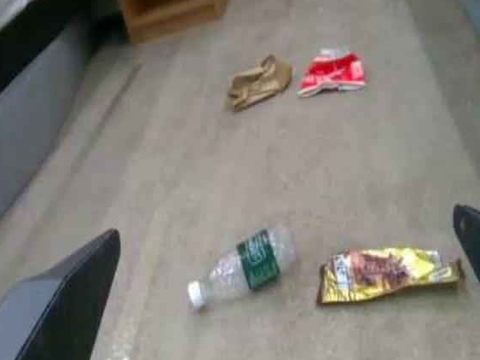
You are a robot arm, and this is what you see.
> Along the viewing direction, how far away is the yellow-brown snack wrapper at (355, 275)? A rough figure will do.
64 cm
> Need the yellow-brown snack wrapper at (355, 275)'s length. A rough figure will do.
20 cm
